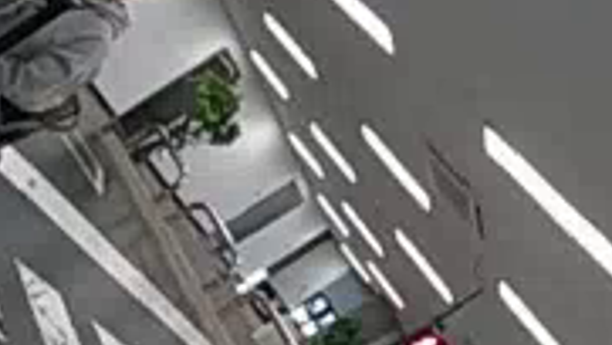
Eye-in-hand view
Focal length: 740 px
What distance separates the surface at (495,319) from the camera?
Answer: The camera is 6.982 m from the surface at (495,319).
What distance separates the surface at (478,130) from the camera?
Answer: The camera is 5.025 m from the surface at (478,130).
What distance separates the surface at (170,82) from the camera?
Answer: The camera is 7.992 m from the surface at (170,82).
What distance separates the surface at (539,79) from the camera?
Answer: The camera is 4.005 m from the surface at (539,79).
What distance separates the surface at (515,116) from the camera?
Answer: The camera is 4.481 m from the surface at (515,116).
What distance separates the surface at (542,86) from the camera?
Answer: The camera is 4.029 m from the surface at (542,86).
